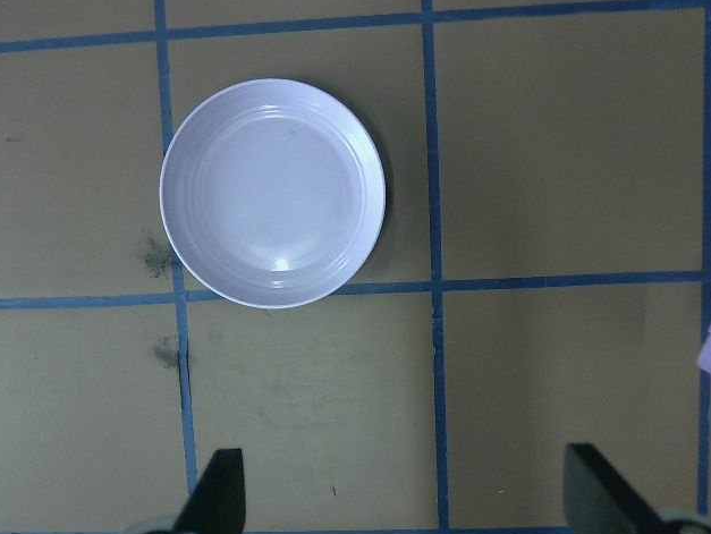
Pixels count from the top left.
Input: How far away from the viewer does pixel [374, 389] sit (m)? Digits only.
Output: 0.490
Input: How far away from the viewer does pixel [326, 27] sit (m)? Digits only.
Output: 0.464
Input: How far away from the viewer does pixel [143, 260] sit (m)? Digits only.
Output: 0.494
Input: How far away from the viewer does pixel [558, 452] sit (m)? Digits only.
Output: 0.483
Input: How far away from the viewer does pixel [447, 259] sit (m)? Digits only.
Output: 0.475
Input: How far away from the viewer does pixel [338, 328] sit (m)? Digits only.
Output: 0.487
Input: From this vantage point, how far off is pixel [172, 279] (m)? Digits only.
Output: 0.493
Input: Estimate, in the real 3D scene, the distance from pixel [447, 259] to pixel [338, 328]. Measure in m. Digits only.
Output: 0.119
